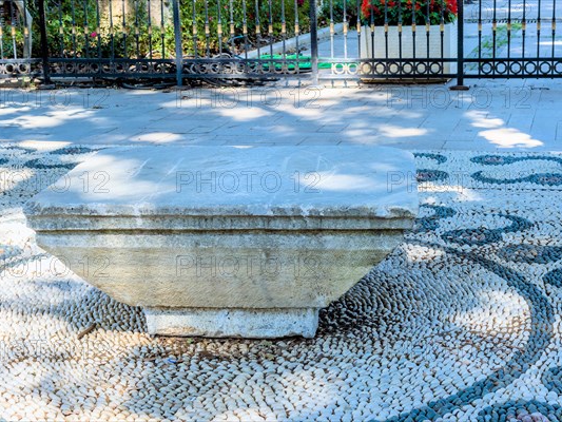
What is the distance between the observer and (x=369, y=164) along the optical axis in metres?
3.66

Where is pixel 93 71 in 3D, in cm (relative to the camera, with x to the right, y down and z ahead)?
(-218, -162, 1054)

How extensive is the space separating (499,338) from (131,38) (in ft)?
29.4

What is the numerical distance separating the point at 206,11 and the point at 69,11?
361 cm

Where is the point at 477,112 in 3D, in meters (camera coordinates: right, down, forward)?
(1.79, -0.90, 8.28)

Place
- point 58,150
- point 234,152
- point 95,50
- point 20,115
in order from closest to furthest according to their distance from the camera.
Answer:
point 234,152 < point 58,150 < point 20,115 < point 95,50

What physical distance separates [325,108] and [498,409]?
243 inches

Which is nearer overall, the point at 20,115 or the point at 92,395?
the point at 92,395

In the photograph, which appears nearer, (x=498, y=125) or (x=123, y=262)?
(x=123, y=262)

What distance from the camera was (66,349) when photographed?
11.5 feet

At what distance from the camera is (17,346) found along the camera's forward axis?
11.6 feet

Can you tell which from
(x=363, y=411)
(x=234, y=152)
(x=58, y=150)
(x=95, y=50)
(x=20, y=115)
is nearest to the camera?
(x=363, y=411)

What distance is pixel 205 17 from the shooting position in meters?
11.3

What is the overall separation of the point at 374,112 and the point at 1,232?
432cm

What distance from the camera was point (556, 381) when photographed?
305 cm

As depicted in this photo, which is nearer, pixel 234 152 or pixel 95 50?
pixel 234 152

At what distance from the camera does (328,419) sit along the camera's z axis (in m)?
2.91

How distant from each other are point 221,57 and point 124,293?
7209 mm

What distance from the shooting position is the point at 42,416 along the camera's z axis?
118 inches

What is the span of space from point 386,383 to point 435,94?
6572 millimetres

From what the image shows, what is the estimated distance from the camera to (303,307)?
3.42m

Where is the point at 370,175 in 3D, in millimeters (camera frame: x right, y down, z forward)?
(343, -135, 3481)

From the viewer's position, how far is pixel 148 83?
10771mm
